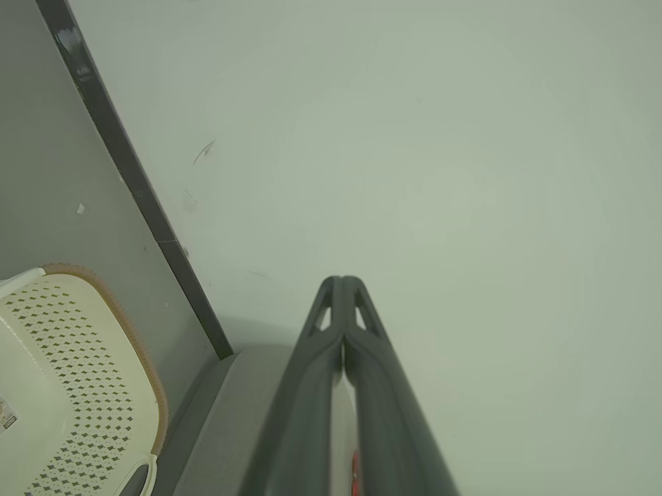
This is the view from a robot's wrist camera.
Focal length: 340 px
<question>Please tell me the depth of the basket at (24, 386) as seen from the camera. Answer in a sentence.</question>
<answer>The camera is 0.429 meters from the basket at (24, 386).</answer>
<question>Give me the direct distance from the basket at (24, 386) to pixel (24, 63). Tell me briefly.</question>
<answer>About 0.427 meters.</answer>
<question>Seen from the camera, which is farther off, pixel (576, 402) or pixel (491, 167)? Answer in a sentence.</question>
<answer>Pixel (576, 402), it's more distant.</answer>
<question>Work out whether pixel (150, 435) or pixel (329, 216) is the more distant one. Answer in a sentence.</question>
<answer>Pixel (329, 216) is deeper.</answer>
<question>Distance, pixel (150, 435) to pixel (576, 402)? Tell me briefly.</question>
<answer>About 0.841 meters.</answer>
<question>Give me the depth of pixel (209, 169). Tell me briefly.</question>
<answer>0.583 meters.</answer>
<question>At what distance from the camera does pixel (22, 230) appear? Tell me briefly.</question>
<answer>Roughly 0.449 meters from the viewpoint.</answer>
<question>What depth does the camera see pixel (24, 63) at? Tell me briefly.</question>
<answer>Roughly 0.454 meters from the viewpoint.</answer>
